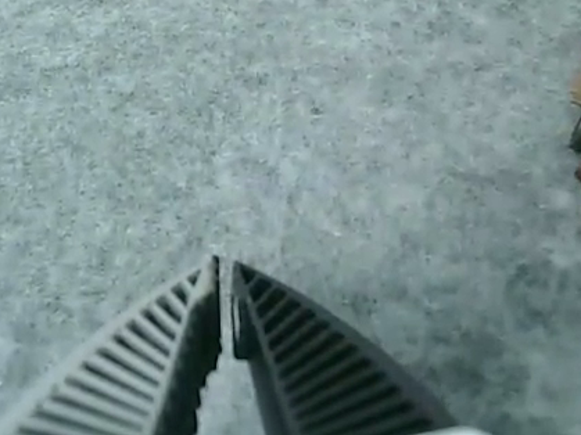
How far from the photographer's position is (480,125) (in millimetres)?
204

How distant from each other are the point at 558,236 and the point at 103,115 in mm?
155

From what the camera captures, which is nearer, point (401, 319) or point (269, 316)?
point (269, 316)

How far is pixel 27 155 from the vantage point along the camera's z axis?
216 mm

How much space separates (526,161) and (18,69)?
7.29 inches

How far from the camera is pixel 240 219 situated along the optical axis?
194mm

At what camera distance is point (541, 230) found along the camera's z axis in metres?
0.188

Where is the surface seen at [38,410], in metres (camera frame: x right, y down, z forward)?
(-0.035, 0.027, 0.089)

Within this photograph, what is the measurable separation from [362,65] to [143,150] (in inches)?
3.24

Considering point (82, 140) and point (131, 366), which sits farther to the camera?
point (82, 140)

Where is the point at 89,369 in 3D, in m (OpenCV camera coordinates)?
(-0.031, 0.023, 0.099)

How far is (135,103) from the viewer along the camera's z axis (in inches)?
8.71

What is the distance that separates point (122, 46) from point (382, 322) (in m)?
0.141

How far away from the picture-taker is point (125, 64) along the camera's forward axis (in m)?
0.230

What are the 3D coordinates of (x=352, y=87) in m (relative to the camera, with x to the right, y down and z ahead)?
(0.022, -0.045, 0.215)

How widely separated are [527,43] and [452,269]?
9.1cm

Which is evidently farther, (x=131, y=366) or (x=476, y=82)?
(x=476, y=82)

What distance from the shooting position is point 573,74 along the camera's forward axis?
0.210m

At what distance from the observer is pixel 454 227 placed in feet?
0.623

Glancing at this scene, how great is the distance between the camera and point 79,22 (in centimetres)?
24.2

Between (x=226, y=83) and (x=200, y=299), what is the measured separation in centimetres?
12.3
